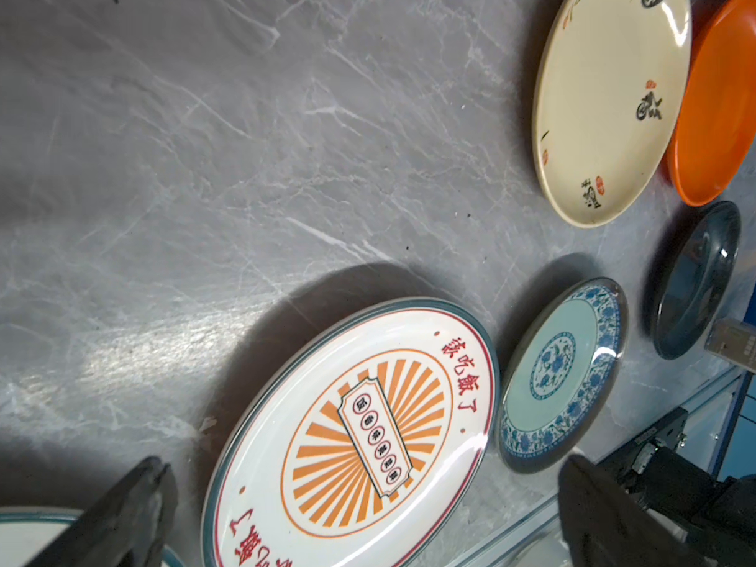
Question: Starting from the middle of the photo, should the arm slide left or right to touch the cream plate at pixel 618,46?
Answer: right

Question: Moving the cream plate at pixel 618,46 the least distance sideways to touch a side border, which border, left or right, would it touch?
Answer: right

Question: Suppose someone pokes the teal-banded plate at pixel 573,344 so it slides right in the picture; does it go away from the centre or toward the centre of the frame?
Answer: away from the centre

